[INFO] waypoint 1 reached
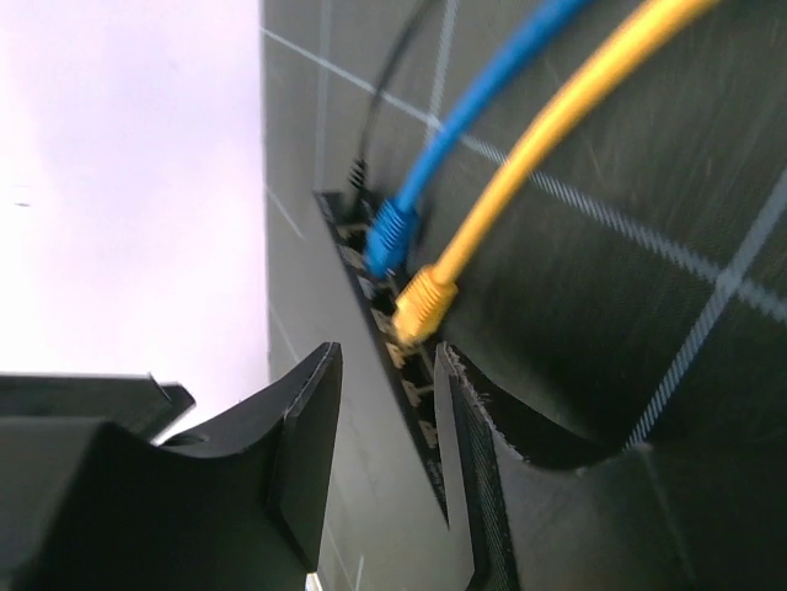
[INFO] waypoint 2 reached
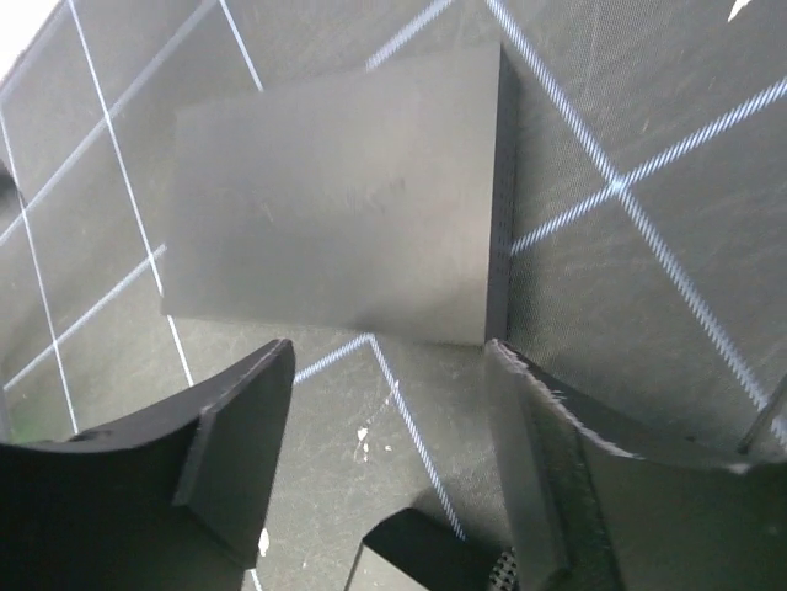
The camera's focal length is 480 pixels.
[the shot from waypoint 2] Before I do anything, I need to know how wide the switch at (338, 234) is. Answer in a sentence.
That'd be about 96 mm.
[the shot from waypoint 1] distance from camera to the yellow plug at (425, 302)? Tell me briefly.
Roughly 152 mm from the viewpoint.
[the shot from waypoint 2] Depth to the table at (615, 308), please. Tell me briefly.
Depth: 159 mm.
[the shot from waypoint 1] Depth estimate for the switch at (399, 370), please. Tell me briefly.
164 mm from the camera.
